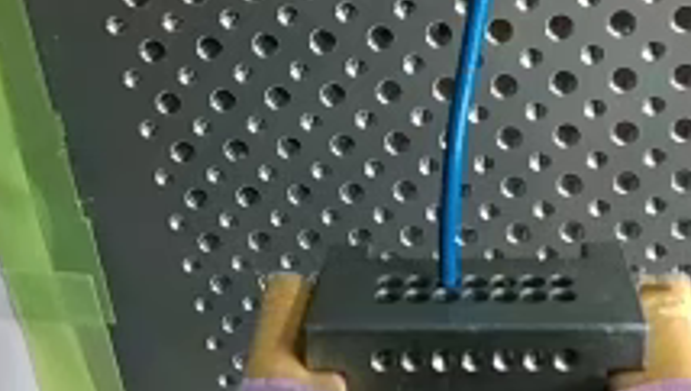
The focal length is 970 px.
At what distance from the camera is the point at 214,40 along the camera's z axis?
342mm

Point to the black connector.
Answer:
[469, 318]

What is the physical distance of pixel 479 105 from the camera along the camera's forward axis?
12.97 inches

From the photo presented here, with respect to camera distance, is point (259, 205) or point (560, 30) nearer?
point (560, 30)

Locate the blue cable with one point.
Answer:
(479, 33)

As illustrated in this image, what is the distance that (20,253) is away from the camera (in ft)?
1.336

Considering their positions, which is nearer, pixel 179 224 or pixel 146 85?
pixel 146 85

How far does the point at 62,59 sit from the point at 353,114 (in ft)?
0.339

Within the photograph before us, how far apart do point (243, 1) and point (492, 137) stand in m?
0.095

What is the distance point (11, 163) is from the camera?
0.384 m

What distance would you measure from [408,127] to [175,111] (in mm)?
84

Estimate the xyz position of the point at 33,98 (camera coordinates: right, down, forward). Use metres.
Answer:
(-0.111, -0.035, 0.366)

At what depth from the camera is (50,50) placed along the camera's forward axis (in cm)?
35.4

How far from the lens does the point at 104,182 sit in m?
0.380

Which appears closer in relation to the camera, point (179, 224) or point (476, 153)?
point (476, 153)

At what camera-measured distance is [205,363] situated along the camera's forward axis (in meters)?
0.420

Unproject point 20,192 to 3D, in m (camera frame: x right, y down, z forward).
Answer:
(-0.122, -0.001, 0.390)

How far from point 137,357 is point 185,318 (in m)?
0.033

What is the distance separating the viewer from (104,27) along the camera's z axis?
344 millimetres
